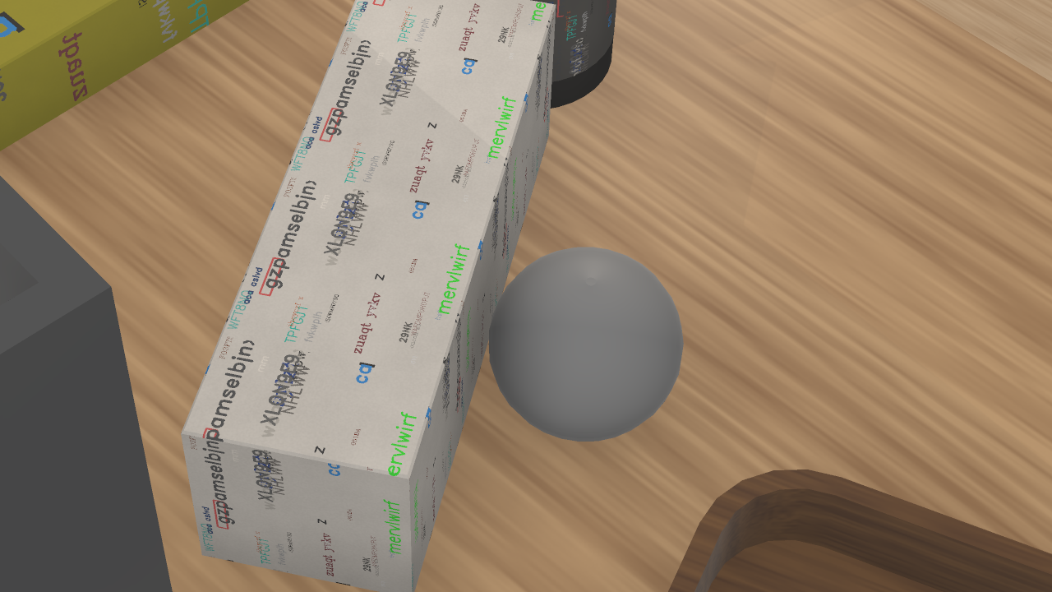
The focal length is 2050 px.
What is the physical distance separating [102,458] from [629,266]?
230 millimetres

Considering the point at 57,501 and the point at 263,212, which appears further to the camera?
the point at 263,212

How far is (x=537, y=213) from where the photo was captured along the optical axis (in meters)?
0.784

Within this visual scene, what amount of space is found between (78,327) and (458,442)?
0.258 meters

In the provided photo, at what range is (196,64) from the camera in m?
0.829

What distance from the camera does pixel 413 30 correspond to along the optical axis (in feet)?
2.437

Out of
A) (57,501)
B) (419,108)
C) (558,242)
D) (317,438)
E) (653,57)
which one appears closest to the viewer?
(57,501)

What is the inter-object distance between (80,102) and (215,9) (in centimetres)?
6.9

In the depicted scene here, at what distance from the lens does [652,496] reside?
703 mm

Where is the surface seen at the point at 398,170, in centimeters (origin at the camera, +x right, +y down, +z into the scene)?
(-4.4, -4.3, 69.9)

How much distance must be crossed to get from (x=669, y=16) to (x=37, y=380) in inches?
17.39

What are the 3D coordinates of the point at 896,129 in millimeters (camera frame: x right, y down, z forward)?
(148, -67, 818)

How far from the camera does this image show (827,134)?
0.815 metres

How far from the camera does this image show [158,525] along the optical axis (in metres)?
0.549

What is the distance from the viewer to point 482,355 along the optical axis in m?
0.732

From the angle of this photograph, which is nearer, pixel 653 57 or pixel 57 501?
pixel 57 501

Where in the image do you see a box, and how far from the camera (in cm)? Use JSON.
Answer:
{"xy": [373, 294], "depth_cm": 66.4}

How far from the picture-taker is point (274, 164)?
2.610 feet
